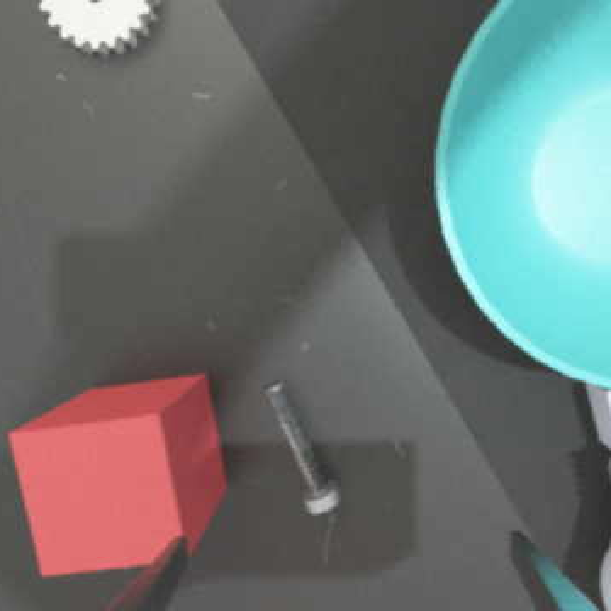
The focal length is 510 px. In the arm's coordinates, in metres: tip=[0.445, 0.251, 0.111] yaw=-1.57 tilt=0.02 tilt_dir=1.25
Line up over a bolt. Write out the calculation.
Bolt: pixel (304, 454)
Going straight down, the gripper lands at: (352, 439)
Offset right in the image ≈ -0.020 m
Offset up in the image ≈ -0.001 m
Image right, in the arm's axes = (cos(yaw), sin(yaw)) = (cos(-1.57), sin(-1.57)) = (0.001, -1.000)
Image up, in the arm's axes = (-sin(yaw), cos(yaw)) = (1.000, 0.001)
Move = offset right × image right + offset up × image up = -0.020 × (0.001, -1.000) + (-0.001) × (1.000, 0.001) = (-0.001, 0.020) m
Target = tip + move = (0.445, 0.251) + (-0.001, 0.020) = (0.444, 0.271) m
Length of the move = √((-0.001)² + 0.020²) = 0.02002 m
Already lined up (within 0.02 m)? 0.02002 ≥ 0.02, so no
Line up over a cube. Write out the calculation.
Cube: pixel (121, 474)
Going straight down, the gripper lands at: (352, 439)
Offset right in the image ≈ -0.077 m
Offset up in the image ≈ 0.010 m (measured parallel to the ground, though from here the point appears below the landing spot)
Image right, in the arm's axes = (cos(yaw), sin(yaw)) = (cos(-1.57), sin(-1.57)) = (0.001, -1.000)
Image up, in the arm's axes = (-sin(yaw), cos(yaw)) = (1.000, 0.001)
Move = offset right × image right + offset up × image up = -0.077 × (0.001, -1.000) + 0.010 × (1.000, 0.001) = (0.010, 0.077) m
Target = tip + move = (0.445, 0.251) + (0.010, 0.077) = (0.455, 0.328) m
Length of the move = √(0.010² + 0.077²) = 0.078 m
Already lined up (within 0.02 m)? 0.078 ≥ 0.02, so no
